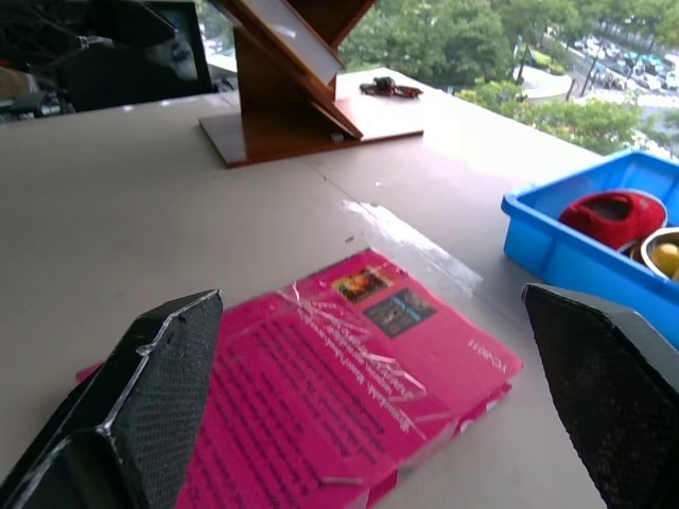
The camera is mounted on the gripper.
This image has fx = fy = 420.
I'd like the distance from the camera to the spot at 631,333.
About 6.8 cm.

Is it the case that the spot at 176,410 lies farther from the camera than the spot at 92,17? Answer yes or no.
No.

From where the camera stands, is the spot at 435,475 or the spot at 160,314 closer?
The spot at 160,314.

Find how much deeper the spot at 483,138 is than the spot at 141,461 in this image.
About 55.4 cm.

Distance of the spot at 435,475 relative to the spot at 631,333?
About 18.1 cm.

